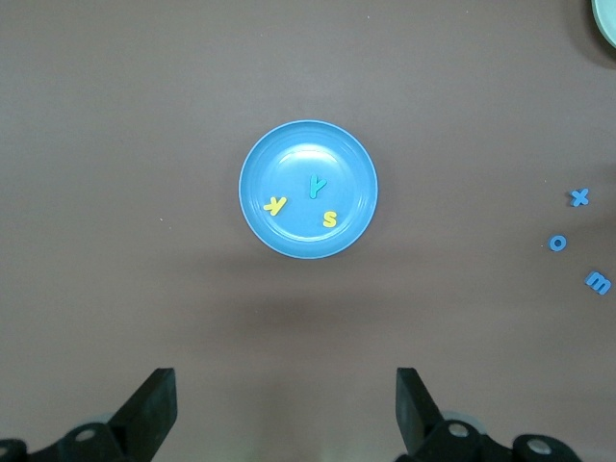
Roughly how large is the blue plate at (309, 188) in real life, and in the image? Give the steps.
Real size ≈ 19.7 cm
Edges: (308, 120), (308, 258)
Size in the image = 258 − 120 = 138 px
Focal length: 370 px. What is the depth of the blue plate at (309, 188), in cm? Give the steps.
Depth = focal length × real size ÷ size in the image = 370 × 19.7 ÷ 138 = 52.8 cm
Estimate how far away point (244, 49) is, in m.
0.522
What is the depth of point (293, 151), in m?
0.542
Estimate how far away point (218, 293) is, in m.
0.585
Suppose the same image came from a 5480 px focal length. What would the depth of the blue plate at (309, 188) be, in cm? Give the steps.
Depth = focal length × real size ÷ size in the image = 5480 × 19.7 ÷ 138 = 782.3 cm
